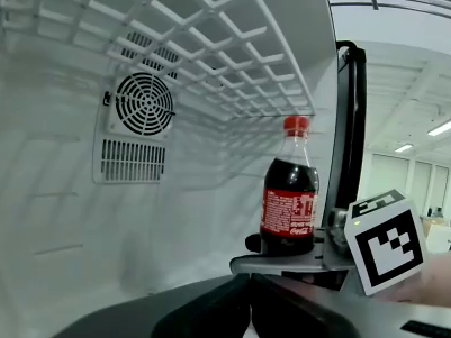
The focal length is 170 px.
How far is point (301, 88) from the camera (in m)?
0.176
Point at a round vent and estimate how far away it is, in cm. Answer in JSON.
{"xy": [144, 100], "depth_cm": 17.8}
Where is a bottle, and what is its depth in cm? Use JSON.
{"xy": [291, 179], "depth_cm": 15.9}
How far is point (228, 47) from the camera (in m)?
0.118
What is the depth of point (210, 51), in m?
0.121
